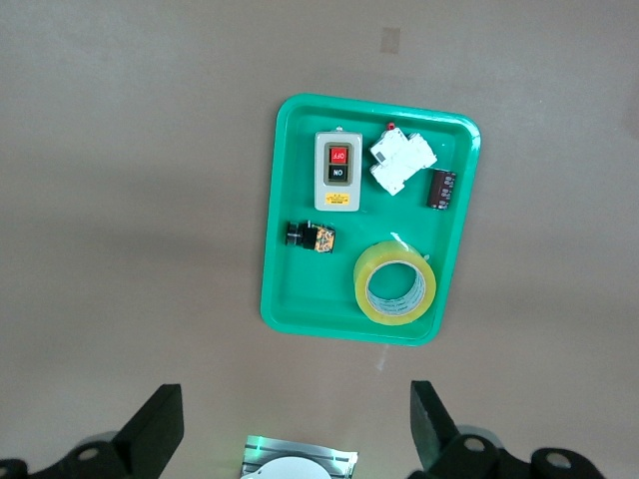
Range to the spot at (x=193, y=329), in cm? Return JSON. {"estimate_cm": 59.9}
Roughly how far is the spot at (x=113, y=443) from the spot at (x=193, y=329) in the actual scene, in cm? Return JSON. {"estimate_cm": 51.1}
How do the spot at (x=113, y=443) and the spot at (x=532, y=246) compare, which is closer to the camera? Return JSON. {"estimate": "spot at (x=113, y=443)"}
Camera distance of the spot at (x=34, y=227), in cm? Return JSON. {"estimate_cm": 55.1}
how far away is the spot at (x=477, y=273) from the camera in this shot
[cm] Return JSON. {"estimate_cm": 57.5}
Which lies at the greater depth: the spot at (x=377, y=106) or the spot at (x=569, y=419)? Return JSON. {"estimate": "spot at (x=569, y=419)"}
